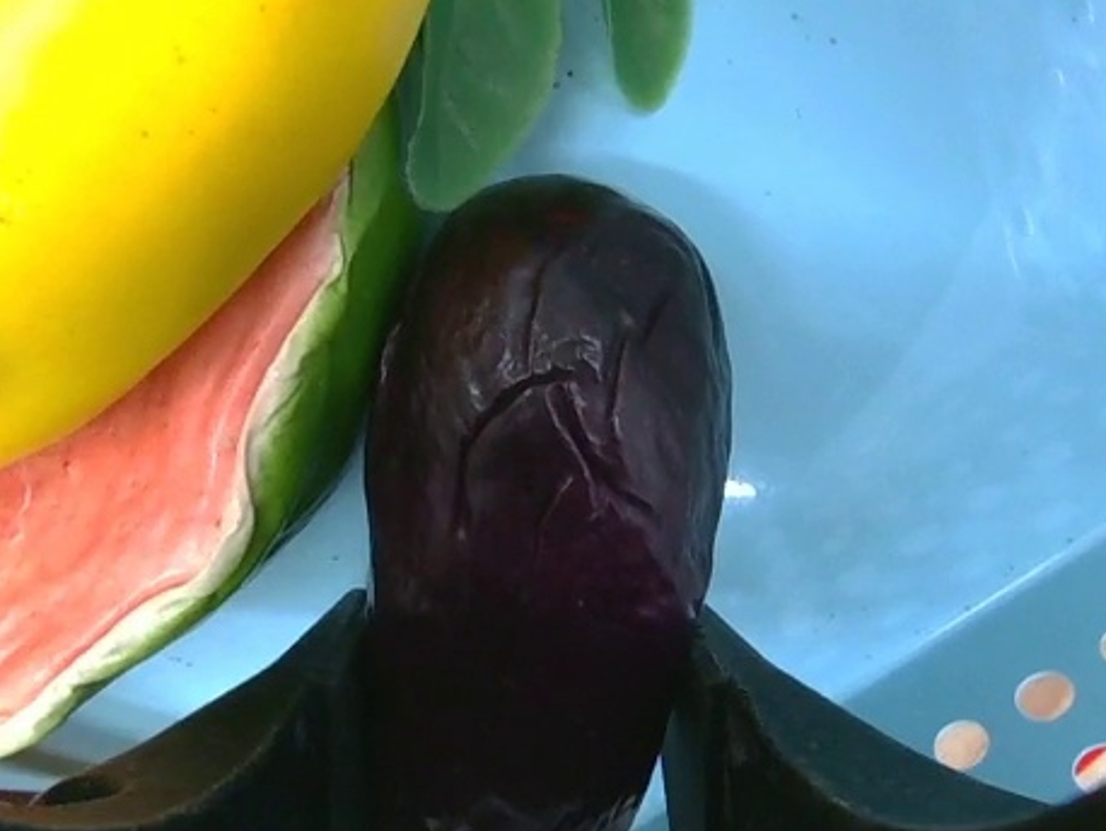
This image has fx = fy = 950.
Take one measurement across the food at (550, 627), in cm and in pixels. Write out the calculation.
Physical size ~ 3.7 cm
Endpoints: (372, 622), (691, 631)
Size in the image = sqrt((691 - 372)**2 + (631 - 622)**2) = 319 px
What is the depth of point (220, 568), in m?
0.095
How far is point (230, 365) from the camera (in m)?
0.090
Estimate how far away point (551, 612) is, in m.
0.105
